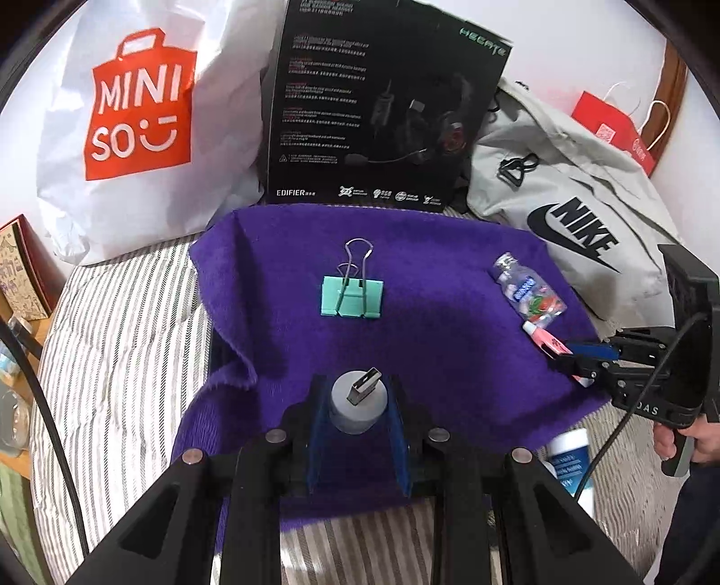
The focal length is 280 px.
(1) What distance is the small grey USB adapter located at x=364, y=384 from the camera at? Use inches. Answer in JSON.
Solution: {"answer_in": 4.1}
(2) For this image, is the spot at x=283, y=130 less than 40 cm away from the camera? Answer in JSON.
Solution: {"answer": true}
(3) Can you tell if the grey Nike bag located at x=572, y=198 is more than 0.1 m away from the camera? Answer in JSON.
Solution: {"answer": true}
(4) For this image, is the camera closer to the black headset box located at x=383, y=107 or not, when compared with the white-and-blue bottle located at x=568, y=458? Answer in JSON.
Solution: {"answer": false}
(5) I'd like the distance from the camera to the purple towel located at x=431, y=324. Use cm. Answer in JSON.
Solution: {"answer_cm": 20.3}
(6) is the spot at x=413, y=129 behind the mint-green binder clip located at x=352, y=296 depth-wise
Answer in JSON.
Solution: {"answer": true}
